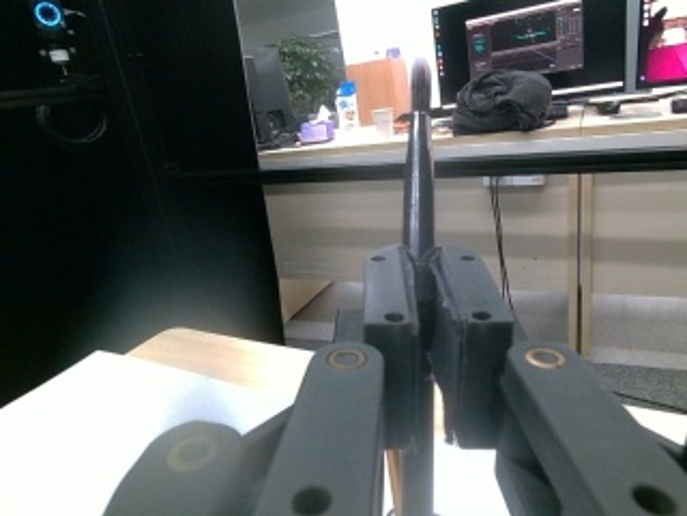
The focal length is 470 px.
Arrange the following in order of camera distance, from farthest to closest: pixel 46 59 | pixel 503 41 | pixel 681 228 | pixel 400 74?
pixel 400 74 → pixel 503 41 → pixel 46 59 → pixel 681 228

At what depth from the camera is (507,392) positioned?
70 mm

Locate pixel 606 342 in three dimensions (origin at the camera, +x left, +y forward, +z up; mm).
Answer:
(-889, 1507, -287)

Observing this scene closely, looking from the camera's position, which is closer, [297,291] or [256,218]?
[256,218]

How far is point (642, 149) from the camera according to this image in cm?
83.1

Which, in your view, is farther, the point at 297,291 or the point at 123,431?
the point at 297,291

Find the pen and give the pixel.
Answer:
(419,162)

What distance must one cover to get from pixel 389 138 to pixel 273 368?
1177 mm

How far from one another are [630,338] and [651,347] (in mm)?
71

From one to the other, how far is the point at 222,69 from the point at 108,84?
31.1cm

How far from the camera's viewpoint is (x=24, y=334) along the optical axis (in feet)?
3.844

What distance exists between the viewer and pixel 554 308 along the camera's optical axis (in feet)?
4.971

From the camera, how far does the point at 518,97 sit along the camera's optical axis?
3.902 ft

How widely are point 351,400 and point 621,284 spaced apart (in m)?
1.491

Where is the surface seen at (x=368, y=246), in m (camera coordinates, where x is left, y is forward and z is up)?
(-0.091, 1.661, 0.042)

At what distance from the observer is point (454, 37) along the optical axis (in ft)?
5.163

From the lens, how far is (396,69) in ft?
6.555

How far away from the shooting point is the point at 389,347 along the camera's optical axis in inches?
3.10
